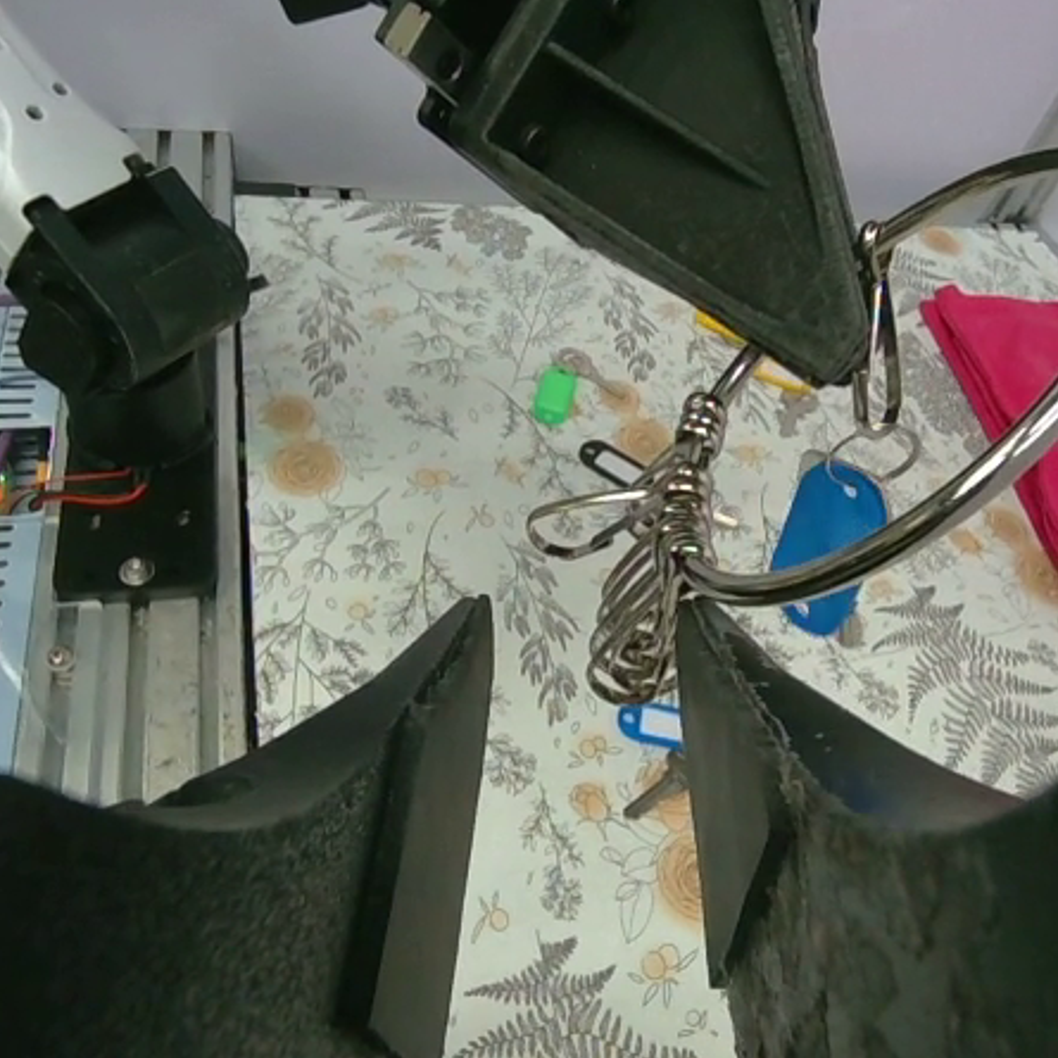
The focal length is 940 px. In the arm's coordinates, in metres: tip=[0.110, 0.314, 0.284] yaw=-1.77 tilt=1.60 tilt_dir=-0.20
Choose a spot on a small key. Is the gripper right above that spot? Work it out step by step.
Small key: at (659, 788)
Spot straight below the gripper: (445, 1019)
Gap right in the image ~ 0.088 m
Gap up in the image ~ 0.100 m
Image right, in the arm's axes = (cos(yaw), sin(yaw)) = (cos(-1.77), sin(-1.77)) = (-0.198, -0.980)
Image up, in the arm's axes = (-sin(yaw), cos(yaw)) = (0.980, -0.198)
Move = gap right * image right + gap up * image up = 0.088 * (-0.198, -0.980) + 0.100 * (0.980, -0.198) = (0.081, -0.106) m
New position = tip + move = (0.110, 0.314) + (0.081, -0.106) = (0.191, 0.208) m
Length of the move = sqrt(0.081**2 + (-0.106)**2) = 0.133 m
Lined up (within 0.02 m)? 0.133 >= 0.02, so no
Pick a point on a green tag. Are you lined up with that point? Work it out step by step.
Green tag: at (559, 383)
Spot straight below the gripper: (445, 1019)
Gap right in the image ~ 0.033 m
Gap up in the image ~ 0.356 m
Image right, in the arm's axes = (cos(yaw), sin(yaw)) = (cos(-1.77), sin(-1.77)) = (-0.198, -0.980)
Image up, in the arm's axes = (-sin(yaw), cos(yaw)) = (0.980, -0.198)
Move = gap right * image right + gap up * image up = 0.033 * (-0.198, -0.980) + 0.356 * (0.980, -0.198) = (0.342, -0.103) m
New position = tip + move = (0.110, 0.314) + (0.342, -0.103) = (0.452, 0.211) m
Length of the move = sqrt(0.342**2 + (-0.103)**2) = 0.357 m
Lined up (within 0.02 m)? 0.357 >= 0.02, so no
